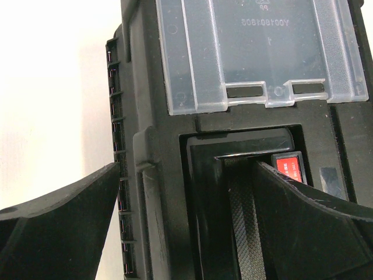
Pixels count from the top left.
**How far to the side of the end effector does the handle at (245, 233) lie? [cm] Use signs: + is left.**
-3.5

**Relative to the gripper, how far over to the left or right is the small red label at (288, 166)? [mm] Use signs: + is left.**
-63

